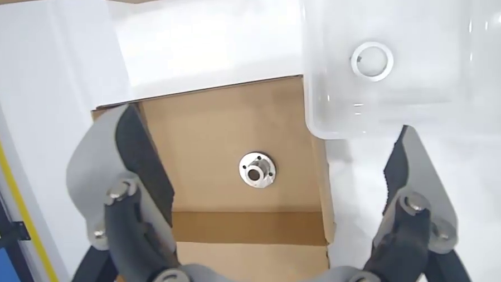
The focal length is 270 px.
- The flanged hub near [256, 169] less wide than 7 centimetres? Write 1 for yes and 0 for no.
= 1
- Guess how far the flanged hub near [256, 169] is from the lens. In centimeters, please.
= 38.5
